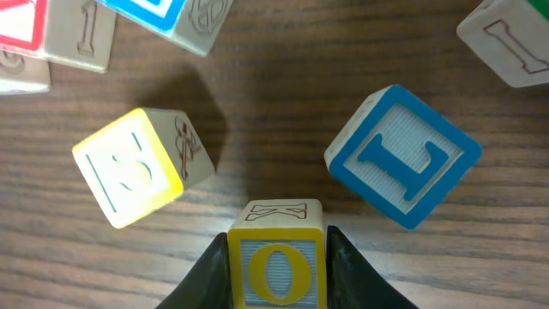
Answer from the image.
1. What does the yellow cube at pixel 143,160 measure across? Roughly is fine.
41 millimeters
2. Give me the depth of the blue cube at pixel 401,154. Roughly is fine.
76 millimeters
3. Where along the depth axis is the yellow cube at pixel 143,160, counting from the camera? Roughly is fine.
87 millimeters
